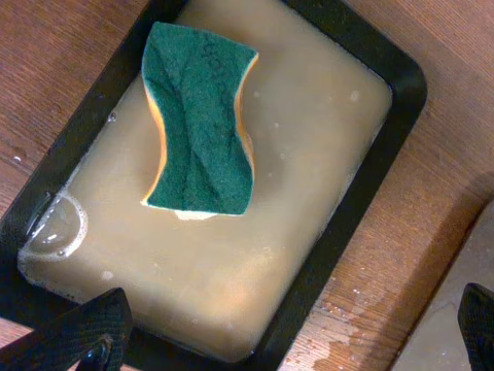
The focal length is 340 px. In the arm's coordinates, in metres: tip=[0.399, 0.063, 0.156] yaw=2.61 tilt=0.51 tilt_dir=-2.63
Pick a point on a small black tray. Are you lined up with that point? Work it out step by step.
Small black tray: at (23, 303)
Going straight down, the gripper lands at: (237, 226)
Offset right in the image ≈ -0.127 m
Offset up in the image ≈ -0.039 m
Image right, in the arm's axes = (cos(yaw), sin(yaw)) = (cos(2.61), sin(2.61)) = (-0.862, 0.507)
Image up, in the arm's axes = (-sin(yaw), cos(yaw)) = (-0.507, -0.862)
Move = offset right × image right + offset up × image up = -0.127 × (-0.862, 0.507) + (-0.039) × (-0.507, -0.862) = (0.129, -0.031) m
Goal = tip + move = (0.399, 0.063) + (0.129, -0.031) = (0.528, 0.032) m
Length of the move = √(0.129² + (-0.031)²) = 0.133 m
Lined up (within 0.02 m)? 0.133 ≥ 0.02, so no
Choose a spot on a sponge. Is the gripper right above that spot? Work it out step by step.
Sponge: at (197, 66)
Going straight down, the gripper lands at: (237, 226)
Offset right in the image ≈ -0.029 m
Offset up in the image ≈ 0.104 m
Image right, in the arm's axes = (cos(yaw), sin(yaw)) = (cos(2.61), sin(2.61)) = (-0.862, 0.507)
Image up, in the arm's axes = (-sin(yaw), cos(yaw)) = (-0.507, -0.862)
Move = offset right × image right + offset up × image up = -0.029 × (-0.862, 0.507) + 0.104 × (-0.507, -0.862) = (-0.028, -0.104) m
Goal = tip + move = (0.399, 0.063) + (-0.028, -0.104) = (0.371, -0.041) m
Length of the move = √((-0.028)² + (-0.104)²) = 0.108 m
Lined up (within 0.02 m)? 0.108 ≥ 0.02, so no
